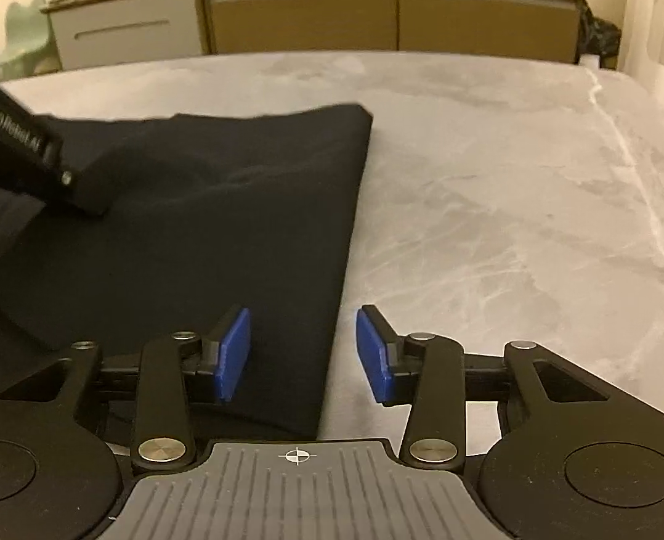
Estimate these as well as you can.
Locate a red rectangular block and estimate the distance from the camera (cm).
This image doesn't seem to have a red rectangular block in it.

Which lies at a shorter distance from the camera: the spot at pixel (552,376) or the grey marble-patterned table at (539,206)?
the spot at pixel (552,376)

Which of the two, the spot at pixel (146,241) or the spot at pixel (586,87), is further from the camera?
the spot at pixel (586,87)

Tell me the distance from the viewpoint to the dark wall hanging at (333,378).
I'd need a view that shows the dark wall hanging, and this one doesn't.

